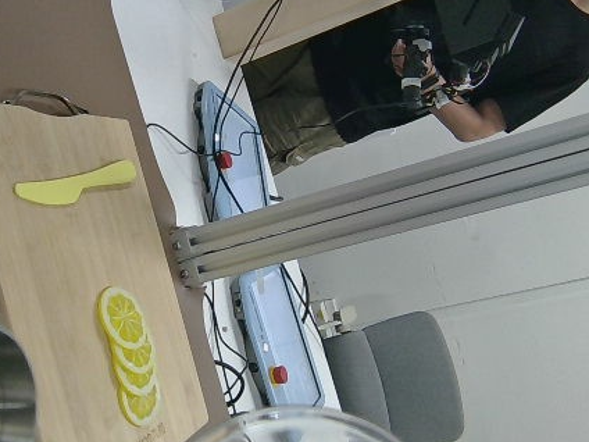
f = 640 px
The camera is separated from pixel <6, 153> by 1.6 feet.
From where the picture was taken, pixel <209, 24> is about 4.3 feet away.
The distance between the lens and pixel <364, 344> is 7.4 feet.
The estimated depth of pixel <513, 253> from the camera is 8.1 feet.
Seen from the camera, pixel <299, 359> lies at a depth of 3.9 feet.
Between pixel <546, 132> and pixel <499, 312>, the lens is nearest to pixel <546, 132>.
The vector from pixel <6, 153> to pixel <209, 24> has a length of 3.0 feet.
